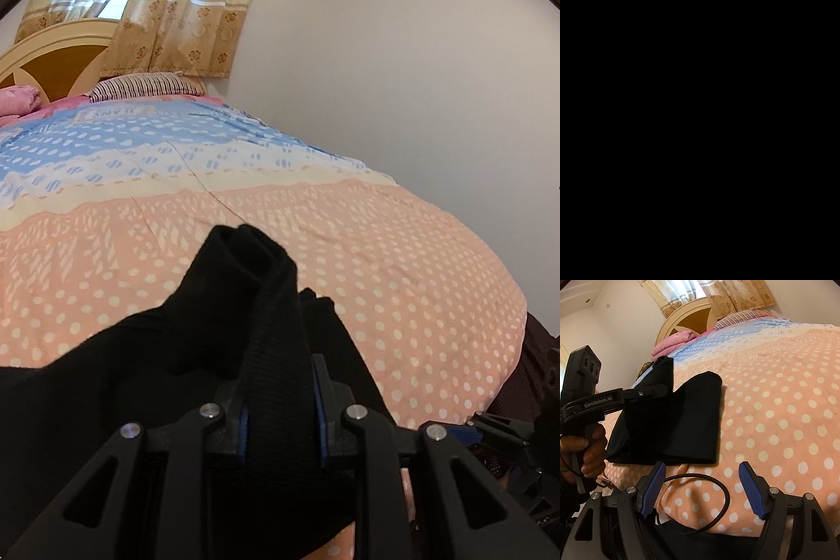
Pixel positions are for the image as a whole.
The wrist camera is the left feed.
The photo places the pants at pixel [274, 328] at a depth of eleven centimetres.
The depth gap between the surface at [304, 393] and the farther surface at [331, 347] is nine centimetres.
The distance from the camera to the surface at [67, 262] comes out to twenty centimetres.
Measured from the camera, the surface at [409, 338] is twenty-two centimetres away.
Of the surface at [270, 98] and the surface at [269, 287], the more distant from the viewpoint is the surface at [270, 98].
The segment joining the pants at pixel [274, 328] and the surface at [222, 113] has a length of one hundred one centimetres.
